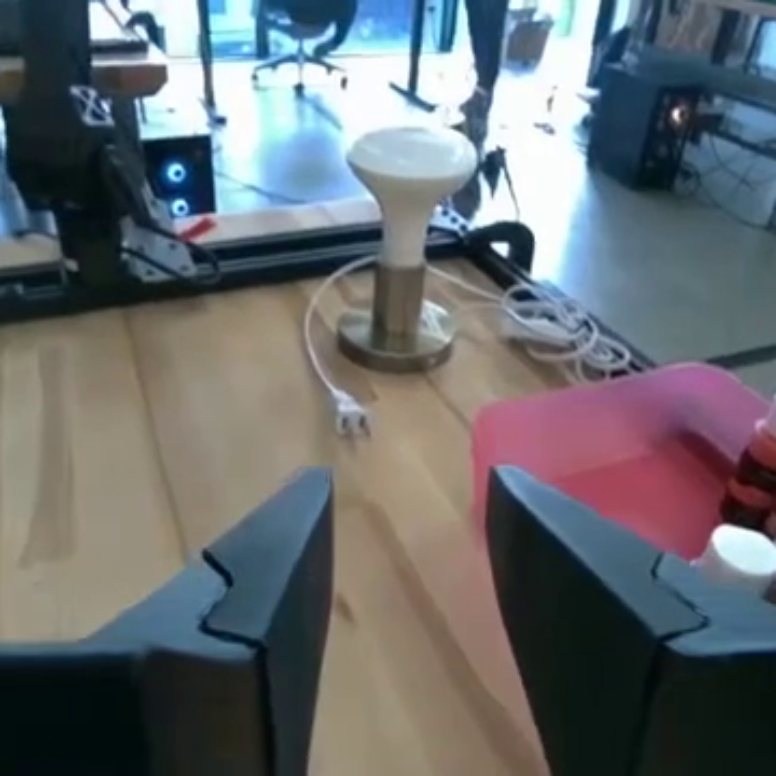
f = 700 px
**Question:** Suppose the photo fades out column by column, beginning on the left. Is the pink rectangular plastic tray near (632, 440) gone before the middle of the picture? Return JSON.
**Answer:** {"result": "no"}

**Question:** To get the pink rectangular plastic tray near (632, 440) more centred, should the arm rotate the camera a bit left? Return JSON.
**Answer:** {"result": "no"}

